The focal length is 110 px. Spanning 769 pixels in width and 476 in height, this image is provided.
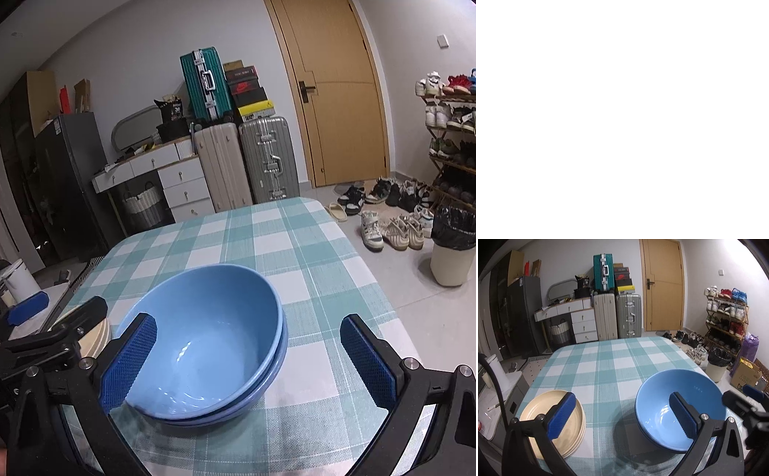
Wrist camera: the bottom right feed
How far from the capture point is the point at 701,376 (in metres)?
0.19

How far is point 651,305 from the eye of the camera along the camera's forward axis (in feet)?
6.32

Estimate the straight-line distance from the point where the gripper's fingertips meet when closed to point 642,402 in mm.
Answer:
79

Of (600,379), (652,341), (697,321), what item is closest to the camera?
(600,379)

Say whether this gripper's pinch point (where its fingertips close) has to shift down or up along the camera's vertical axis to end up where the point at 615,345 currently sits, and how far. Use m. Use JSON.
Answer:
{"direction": "up", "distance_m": 0.112}

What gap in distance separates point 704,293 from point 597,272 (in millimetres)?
1570

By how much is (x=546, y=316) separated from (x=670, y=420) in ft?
5.93

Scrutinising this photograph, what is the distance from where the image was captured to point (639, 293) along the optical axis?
5.846 ft

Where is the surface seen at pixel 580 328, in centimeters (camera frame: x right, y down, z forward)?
(-59.8, -44.9, 150.2)

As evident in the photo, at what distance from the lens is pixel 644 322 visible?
209.4cm

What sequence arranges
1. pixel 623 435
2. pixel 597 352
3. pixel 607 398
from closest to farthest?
pixel 623 435
pixel 607 398
pixel 597 352

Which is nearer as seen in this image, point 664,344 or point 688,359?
point 688,359

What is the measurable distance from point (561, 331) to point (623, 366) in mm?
1450

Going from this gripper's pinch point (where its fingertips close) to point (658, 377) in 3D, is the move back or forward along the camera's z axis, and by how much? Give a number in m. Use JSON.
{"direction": "forward", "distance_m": 0.089}

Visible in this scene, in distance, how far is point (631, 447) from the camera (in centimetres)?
17.9

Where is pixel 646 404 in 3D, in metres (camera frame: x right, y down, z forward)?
(0.047, 0.084, 0.198)

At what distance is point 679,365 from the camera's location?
0.41 meters

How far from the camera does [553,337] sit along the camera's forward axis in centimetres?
149.6

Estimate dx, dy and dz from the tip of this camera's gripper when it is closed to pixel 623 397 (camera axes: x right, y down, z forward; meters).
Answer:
(0.005, 0.069, 0.170)

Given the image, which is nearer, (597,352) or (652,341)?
(597,352)

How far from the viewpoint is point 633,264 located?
4.780 ft

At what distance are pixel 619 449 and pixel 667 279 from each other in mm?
2481

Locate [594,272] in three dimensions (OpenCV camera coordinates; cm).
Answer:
(-37.1, -119.0, 114.4)

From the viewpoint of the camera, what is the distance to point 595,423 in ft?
0.76

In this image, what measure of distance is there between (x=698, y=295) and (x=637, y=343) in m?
2.02

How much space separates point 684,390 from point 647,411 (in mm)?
102

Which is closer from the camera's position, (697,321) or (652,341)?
(652,341)
